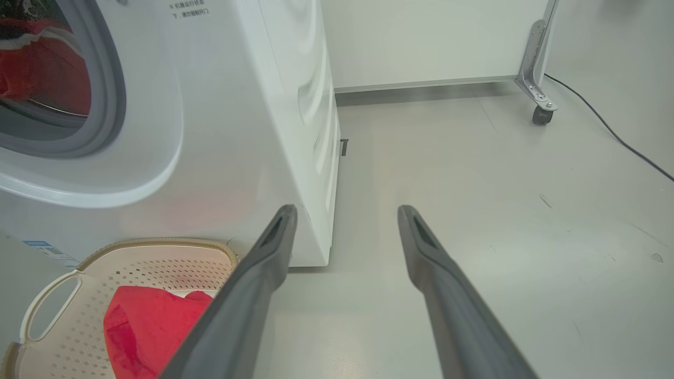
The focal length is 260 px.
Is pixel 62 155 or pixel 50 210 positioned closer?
pixel 62 155

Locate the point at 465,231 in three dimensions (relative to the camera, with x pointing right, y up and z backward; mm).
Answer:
(252, -40, -499)

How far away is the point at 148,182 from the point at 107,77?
0.131 m

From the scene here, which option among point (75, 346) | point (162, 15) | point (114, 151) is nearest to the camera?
point (162, 15)

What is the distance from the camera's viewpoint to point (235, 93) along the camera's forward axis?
0.228 meters

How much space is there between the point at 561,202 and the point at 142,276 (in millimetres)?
810

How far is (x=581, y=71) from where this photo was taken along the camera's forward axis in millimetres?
852

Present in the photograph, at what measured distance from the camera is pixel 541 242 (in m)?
0.456

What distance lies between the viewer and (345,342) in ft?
1.295

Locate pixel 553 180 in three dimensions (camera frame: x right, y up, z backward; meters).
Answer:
(0.477, 0.066, -0.547)

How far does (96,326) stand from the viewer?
0.391 meters

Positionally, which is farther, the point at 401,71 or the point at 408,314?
the point at 401,71

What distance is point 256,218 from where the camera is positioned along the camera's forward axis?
0.355 meters

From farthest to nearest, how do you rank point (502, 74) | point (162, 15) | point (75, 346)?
point (502, 74) → point (75, 346) → point (162, 15)

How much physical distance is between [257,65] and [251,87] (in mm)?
19

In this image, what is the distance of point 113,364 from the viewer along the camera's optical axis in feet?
1.025

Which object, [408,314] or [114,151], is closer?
[114,151]

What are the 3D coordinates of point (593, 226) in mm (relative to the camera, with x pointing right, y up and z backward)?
(481, -29, -458)

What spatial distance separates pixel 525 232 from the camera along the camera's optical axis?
47.4 cm

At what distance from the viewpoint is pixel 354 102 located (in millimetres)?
930

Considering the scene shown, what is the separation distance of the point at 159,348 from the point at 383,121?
0.776 meters

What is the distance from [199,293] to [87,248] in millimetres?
224

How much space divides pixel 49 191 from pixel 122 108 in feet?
0.709
